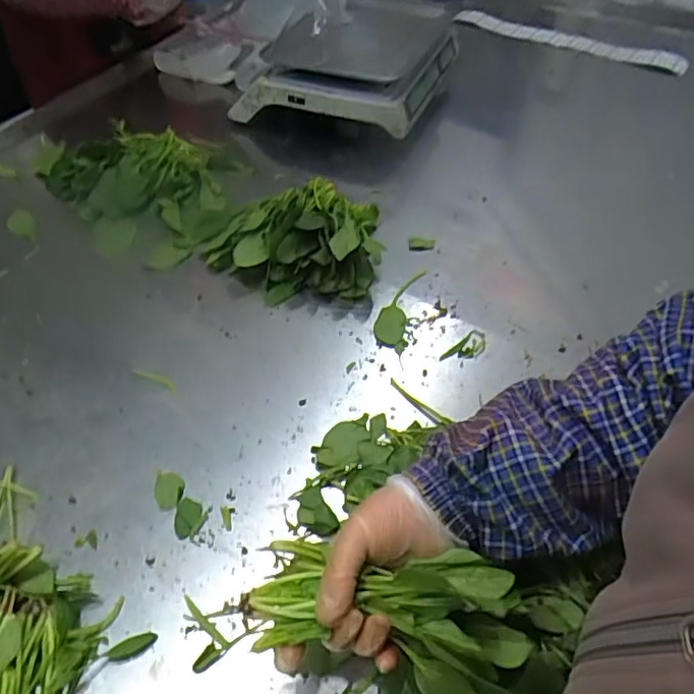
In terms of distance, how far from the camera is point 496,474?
38.7cm

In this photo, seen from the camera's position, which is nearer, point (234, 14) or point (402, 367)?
point (402, 367)

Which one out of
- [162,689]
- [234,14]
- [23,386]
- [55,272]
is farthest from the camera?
[234,14]

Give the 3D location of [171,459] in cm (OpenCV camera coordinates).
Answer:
(-16.4, 10.5, 54.9)

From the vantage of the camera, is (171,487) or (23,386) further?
(23,386)

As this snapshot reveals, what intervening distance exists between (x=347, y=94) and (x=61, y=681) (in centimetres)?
76.6

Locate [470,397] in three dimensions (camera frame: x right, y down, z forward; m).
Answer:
(0.128, 0.052, 0.610)

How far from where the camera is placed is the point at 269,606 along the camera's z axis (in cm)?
36.6

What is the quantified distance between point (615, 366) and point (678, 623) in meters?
0.216

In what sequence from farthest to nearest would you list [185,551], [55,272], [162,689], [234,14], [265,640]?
[234,14], [55,272], [185,551], [162,689], [265,640]

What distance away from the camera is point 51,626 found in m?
0.436

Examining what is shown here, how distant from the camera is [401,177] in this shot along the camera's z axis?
3.072 feet

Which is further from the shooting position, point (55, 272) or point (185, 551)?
point (55, 272)

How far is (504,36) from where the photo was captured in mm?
1204

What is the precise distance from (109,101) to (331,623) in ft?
3.598

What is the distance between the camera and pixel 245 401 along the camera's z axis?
0.603 m

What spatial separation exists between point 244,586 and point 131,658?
0.095 m

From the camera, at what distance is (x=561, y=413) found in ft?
1.297

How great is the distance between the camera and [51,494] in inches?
21.07

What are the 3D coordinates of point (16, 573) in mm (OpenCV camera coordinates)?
(-255, 175, 455)

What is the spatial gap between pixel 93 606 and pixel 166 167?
57.7 cm

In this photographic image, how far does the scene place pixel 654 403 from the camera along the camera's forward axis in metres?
0.374

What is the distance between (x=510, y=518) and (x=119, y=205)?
0.628 m
